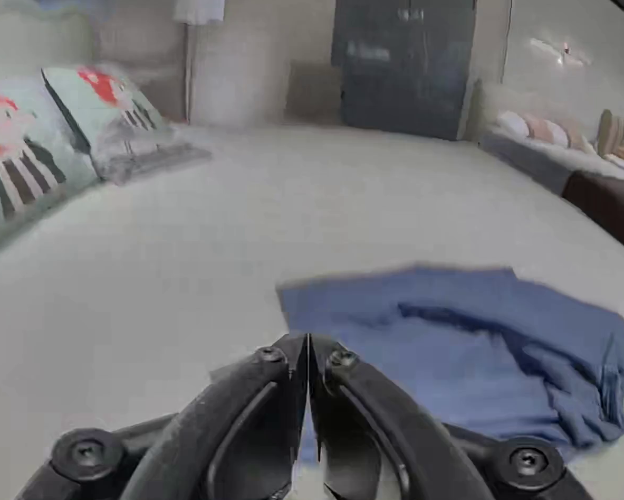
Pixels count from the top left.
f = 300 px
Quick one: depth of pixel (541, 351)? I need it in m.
0.28 meters
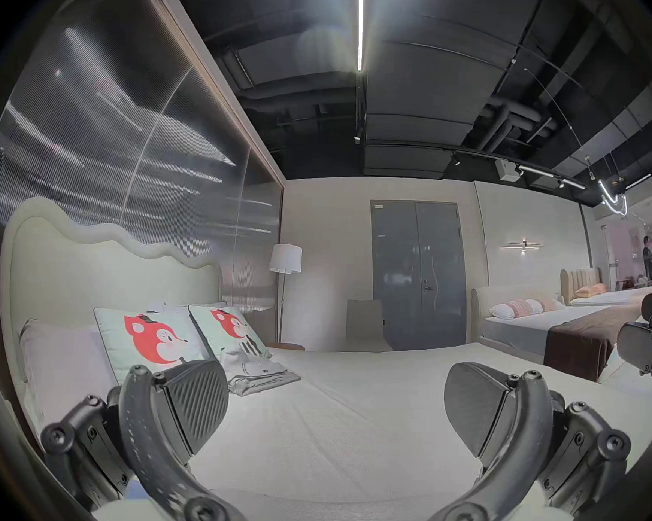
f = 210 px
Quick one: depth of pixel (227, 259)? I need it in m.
1.80 meters
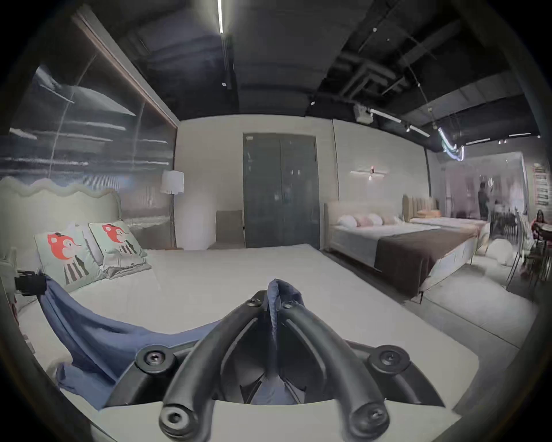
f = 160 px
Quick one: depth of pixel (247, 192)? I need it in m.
2.90 meters
